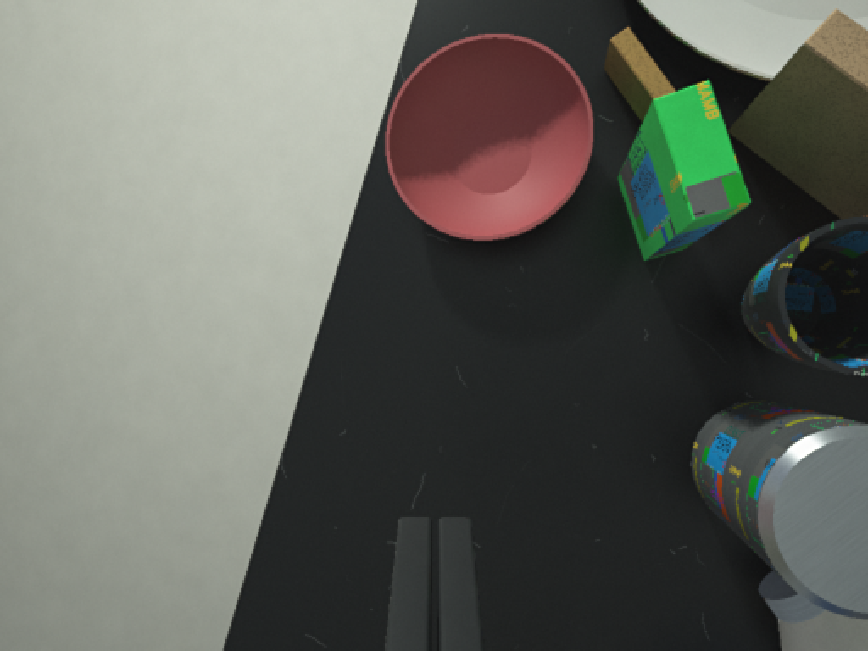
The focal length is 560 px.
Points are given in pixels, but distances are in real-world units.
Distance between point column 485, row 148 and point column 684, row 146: 149 millimetres
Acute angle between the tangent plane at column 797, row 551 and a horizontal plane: 0°
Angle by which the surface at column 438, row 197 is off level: 34°
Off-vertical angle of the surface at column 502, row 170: 90°
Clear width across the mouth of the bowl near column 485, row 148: 115 millimetres
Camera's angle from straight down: 11°
